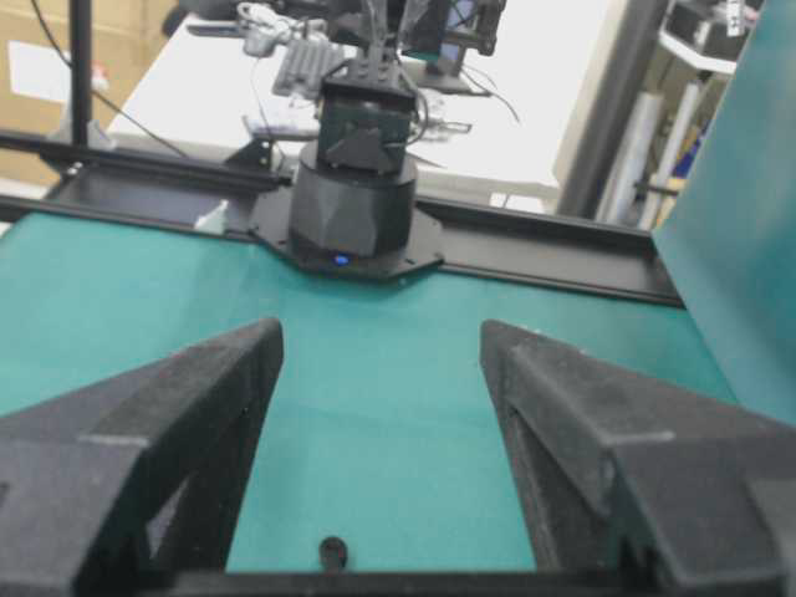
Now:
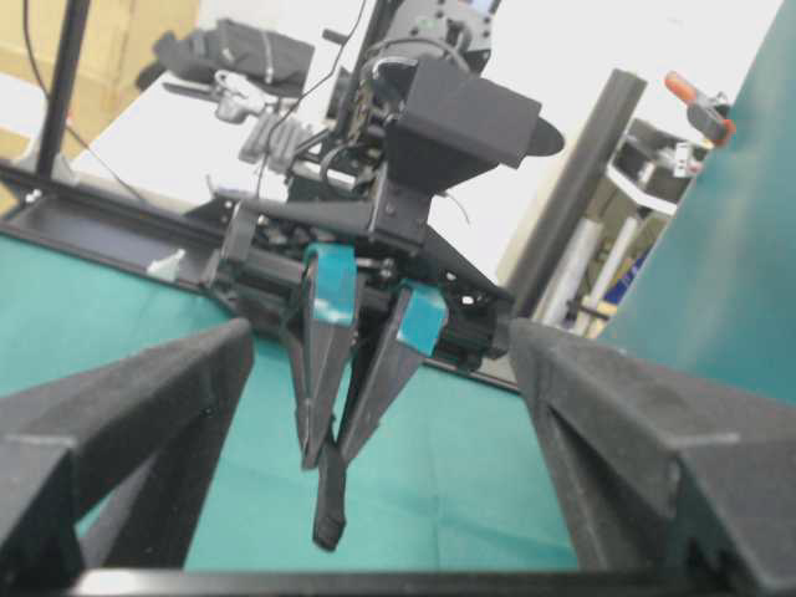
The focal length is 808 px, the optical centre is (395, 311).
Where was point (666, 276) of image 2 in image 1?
[729, 148]
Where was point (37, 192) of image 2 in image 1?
[78, 163]
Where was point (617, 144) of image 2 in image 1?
[667, 8]
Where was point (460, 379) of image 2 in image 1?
[524, 288]
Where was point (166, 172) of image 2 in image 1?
[201, 120]
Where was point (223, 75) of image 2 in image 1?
[246, 7]
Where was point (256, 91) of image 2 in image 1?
[281, 18]
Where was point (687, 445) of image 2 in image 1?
on the gripper
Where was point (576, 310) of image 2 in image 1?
[645, 190]
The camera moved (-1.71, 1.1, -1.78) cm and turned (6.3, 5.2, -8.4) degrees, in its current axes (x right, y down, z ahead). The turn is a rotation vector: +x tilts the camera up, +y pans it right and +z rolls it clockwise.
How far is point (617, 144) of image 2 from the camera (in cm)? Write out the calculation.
Same point in image 1: (667, 8)
Lens distortion: small
Without the rotation = (667, 8) rotated by (-6.3, -5.2, 8.4) degrees = (613, 147)
Parallax in x = 613 − 617 = -4 px, too small to triangulate
Depth ≈ 277.7 cm
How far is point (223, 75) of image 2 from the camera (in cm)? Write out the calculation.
Same point in image 1: (246, 7)
Lens distortion: small
Without the rotation = (246, 7) rotated by (-6.3, -5.2, 8.4) degrees = (215, 77)
Parallax in x = 215 − 223 = -8 px, too small to triangulate
Depth ≈ 190.1 cm
